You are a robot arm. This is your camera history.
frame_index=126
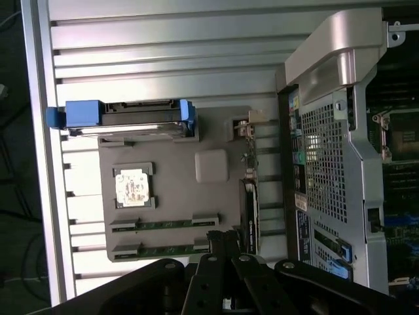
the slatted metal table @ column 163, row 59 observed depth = 364 mm
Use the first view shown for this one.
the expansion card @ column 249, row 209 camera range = 292 mm
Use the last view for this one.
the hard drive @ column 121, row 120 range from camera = 211 mm
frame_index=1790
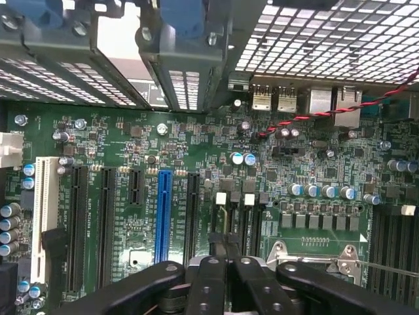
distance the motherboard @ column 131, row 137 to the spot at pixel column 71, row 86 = 63 mm
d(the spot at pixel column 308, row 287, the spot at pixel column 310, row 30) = 96 mm
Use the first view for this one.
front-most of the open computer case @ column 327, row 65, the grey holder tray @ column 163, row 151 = the open computer case
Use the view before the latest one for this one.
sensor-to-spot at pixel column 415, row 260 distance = 362 mm
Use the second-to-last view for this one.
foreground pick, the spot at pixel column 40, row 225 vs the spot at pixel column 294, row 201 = the spot at pixel column 294, row 201
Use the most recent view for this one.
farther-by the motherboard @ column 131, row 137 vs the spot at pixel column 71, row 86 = 57 mm
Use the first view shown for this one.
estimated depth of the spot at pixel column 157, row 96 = 365 mm
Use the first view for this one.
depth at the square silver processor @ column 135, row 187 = 346 mm
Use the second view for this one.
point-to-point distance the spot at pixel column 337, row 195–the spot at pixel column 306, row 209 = 27 mm
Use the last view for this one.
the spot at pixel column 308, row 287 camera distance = 92 mm
